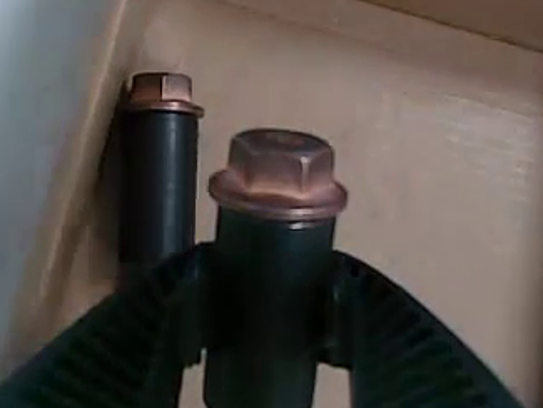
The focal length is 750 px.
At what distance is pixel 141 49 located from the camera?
0.186m

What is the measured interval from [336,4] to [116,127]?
0.068 m

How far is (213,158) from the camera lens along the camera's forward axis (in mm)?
189

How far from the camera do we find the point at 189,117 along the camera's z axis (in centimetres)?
17.2

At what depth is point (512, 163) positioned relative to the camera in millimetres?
206

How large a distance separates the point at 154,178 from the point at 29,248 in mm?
37

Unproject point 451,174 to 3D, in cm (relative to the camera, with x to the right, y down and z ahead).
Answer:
(4.9, -0.8, 20.2)

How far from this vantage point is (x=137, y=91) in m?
0.168

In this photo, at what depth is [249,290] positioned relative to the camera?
12.2cm

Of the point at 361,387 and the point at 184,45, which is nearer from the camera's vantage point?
the point at 361,387

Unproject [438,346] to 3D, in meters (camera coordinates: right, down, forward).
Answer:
(0.023, 0.019, 0.105)

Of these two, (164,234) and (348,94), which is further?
(348,94)

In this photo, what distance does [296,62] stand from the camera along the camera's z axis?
0.639 ft

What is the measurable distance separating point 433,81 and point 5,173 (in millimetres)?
112

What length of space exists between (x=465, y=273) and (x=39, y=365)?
0.130 m

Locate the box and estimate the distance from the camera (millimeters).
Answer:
[410,146], 200 millimeters

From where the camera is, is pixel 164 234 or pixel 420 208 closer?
pixel 164 234

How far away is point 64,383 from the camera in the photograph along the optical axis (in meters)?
0.097
